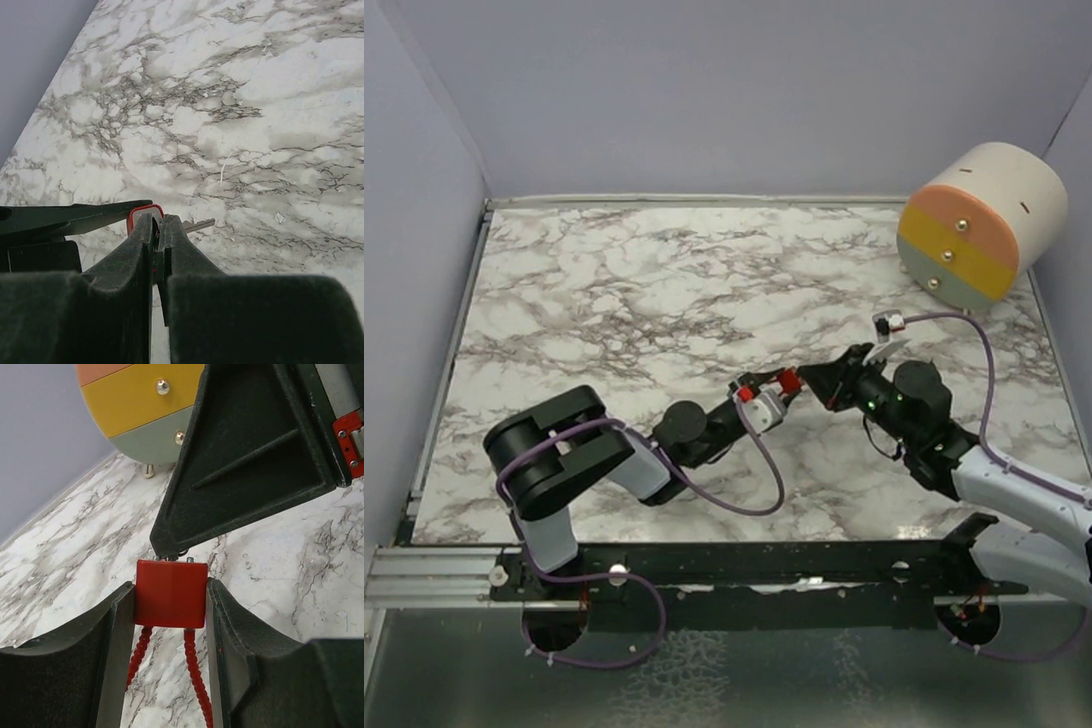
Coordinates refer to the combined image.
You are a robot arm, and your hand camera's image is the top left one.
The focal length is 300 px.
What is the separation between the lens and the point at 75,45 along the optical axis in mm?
687

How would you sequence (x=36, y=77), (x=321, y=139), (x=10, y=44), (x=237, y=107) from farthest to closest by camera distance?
(x=36, y=77), (x=10, y=44), (x=237, y=107), (x=321, y=139)

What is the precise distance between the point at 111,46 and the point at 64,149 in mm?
229

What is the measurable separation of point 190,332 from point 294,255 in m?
0.24

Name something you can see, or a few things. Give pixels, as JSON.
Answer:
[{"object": "key", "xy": [201, 223]}]

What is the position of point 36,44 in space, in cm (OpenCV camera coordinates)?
(-33.2, -31.3, 66.5)

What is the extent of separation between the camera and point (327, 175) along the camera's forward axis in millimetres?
262

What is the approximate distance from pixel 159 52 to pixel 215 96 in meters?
0.17

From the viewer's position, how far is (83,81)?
590mm

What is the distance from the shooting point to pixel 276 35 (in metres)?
0.36

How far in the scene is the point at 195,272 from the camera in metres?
0.08

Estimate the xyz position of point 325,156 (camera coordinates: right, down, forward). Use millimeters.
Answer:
(128, -23, 270)

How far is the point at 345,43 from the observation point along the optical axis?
30.5 centimetres

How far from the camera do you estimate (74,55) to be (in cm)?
66.6

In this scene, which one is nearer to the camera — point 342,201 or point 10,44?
point 342,201

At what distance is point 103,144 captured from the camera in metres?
0.46

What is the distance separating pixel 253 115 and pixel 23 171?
46.3 centimetres

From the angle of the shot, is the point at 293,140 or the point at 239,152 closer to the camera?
the point at 293,140
